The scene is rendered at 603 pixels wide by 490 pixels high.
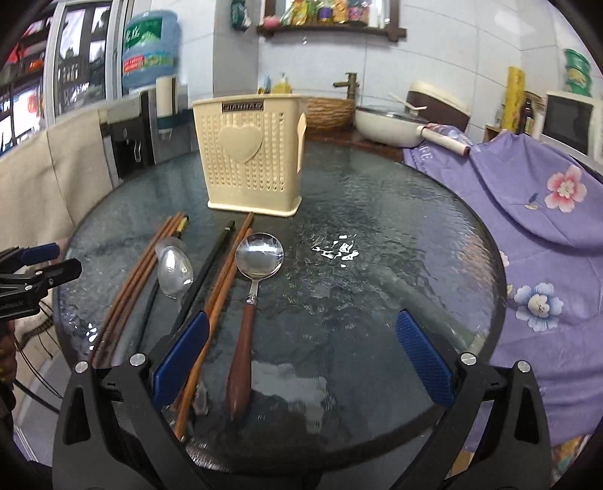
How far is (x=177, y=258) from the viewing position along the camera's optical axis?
0.663 feet

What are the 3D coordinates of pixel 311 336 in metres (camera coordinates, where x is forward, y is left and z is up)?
(0.169, -0.008, -0.072)

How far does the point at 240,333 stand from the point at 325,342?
2.52 inches

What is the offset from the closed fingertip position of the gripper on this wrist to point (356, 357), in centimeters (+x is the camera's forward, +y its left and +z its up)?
(2.5, -4.0, -4.8)

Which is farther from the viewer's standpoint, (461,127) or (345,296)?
(461,127)

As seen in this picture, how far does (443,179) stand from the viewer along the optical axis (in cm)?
61.3

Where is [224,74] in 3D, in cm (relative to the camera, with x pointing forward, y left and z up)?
(82.5, 35.8, 78.9)

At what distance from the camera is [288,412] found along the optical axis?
0.12 meters

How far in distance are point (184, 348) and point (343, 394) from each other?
109mm

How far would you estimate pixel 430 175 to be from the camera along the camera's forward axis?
64.7 centimetres

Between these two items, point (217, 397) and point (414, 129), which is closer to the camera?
point (217, 397)

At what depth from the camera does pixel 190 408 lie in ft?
0.36

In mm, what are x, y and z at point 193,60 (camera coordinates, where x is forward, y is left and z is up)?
(725, 497, 838)

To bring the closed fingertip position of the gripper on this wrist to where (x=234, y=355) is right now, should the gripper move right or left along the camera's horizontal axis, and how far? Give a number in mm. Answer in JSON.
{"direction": "left", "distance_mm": 48}

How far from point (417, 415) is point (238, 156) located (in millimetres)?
316

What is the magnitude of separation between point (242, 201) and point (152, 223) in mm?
141

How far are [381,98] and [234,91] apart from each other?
73.9 centimetres

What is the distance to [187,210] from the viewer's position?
320mm

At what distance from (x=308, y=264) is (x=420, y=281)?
12.1 cm

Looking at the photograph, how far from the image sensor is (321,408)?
0.402 feet

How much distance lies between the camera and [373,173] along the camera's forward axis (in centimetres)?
48.2

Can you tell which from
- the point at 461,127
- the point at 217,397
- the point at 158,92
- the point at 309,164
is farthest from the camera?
the point at 461,127

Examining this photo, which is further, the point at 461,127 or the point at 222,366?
the point at 461,127

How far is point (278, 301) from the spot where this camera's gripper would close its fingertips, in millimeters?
71

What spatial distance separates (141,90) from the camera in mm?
618

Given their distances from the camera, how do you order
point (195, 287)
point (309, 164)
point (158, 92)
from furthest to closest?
point (158, 92)
point (309, 164)
point (195, 287)

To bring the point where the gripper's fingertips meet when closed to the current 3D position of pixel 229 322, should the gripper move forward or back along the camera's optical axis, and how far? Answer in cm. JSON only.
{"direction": "forward", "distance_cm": 4.5}
